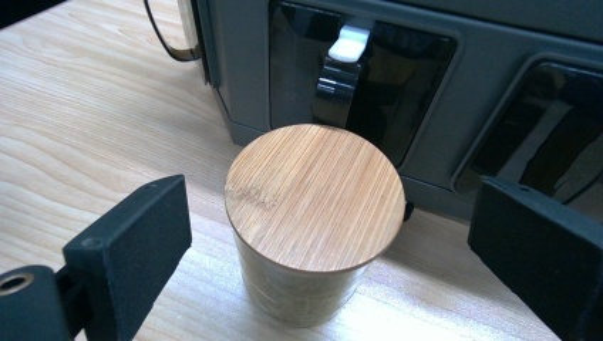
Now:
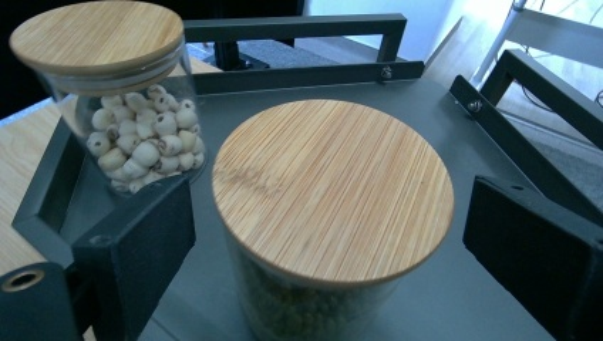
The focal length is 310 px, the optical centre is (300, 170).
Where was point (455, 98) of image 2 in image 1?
out of view
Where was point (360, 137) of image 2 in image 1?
moved
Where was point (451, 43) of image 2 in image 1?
out of view
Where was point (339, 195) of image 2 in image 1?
moved
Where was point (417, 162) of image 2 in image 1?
moved
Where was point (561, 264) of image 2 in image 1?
on the gripper
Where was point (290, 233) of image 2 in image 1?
moved
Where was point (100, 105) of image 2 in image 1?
out of view
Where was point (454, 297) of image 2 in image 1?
out of view
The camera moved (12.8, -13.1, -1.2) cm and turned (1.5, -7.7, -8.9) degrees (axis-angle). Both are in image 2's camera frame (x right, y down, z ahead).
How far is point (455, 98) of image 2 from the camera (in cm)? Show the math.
Match in image 1: out of view, so can't triangulate
Depth by eye ~ 26.8 cm
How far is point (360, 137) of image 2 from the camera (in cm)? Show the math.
Match in image 1: it moved, so can't triangulate
Depth by eye ~ 9.8 cm
